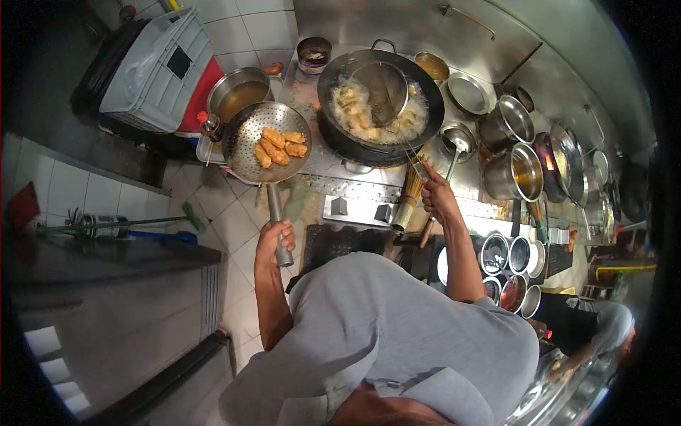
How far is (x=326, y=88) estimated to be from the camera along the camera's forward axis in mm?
672

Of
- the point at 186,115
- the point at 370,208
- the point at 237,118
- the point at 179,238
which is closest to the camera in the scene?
the point at 237,118

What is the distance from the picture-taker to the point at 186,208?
4.611 feet

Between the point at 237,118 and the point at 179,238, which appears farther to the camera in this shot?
the point at 179,238

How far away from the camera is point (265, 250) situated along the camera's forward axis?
0.456 metres

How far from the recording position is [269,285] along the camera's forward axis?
0.444 metres

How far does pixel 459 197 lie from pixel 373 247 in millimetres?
755

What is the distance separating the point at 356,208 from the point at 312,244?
29.80 inches

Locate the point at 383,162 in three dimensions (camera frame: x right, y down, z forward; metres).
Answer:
(0.189, -0.146, 0.766)

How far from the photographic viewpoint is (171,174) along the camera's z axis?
4.639ft

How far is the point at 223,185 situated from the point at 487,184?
1.605 m

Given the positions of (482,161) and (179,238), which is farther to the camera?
(179,238)

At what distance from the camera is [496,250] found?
2.033 ft

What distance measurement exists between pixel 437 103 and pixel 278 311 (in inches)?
31.34

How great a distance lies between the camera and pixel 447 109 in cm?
82.2

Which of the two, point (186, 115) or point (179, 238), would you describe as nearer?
point (186, 115)

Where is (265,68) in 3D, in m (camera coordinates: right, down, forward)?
(-0.420, -0.855, 1.153)

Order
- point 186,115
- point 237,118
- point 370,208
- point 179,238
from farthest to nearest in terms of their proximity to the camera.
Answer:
point 179,238 → point 186,115 → point 370,208 → point 237,118

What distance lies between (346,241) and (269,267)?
39.03 inches

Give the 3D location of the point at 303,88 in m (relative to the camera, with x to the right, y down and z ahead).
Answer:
(-0.118, -0.487, 0.840)

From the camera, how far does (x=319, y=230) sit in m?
1.428

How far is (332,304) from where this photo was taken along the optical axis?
0.329 metres

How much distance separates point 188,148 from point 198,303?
1170 mm
